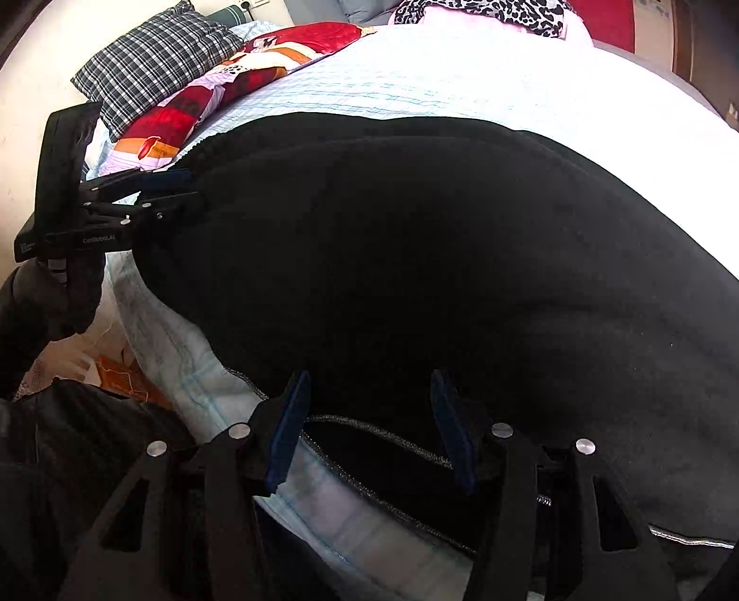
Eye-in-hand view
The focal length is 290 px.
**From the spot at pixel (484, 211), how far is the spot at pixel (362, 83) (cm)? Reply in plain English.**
34.3 centimeters or so.

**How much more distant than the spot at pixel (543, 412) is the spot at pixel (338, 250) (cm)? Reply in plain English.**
By about 5.1 centimeters.

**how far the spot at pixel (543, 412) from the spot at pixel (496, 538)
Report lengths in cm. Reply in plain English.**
That's roughly 7.2 centimeters.

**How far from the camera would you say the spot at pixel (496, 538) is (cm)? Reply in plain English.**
It's 3.7 centimeters away.

